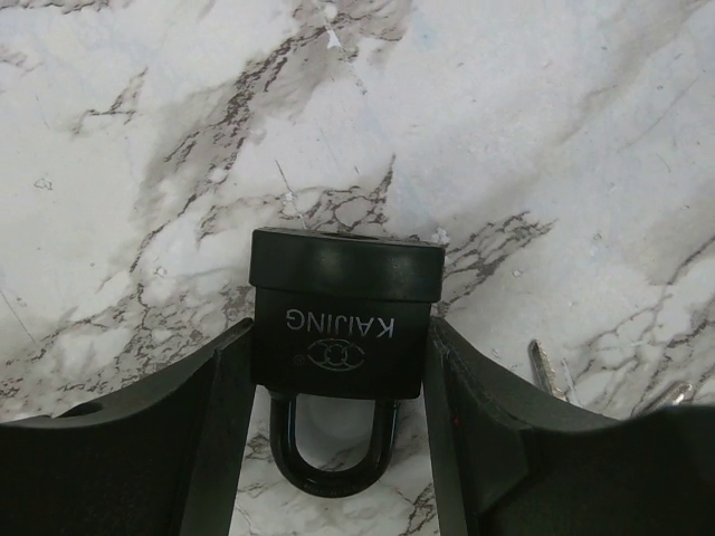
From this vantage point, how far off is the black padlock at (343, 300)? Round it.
12 centimeters.
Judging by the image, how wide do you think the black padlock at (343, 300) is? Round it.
Looks like 5 centimeters.
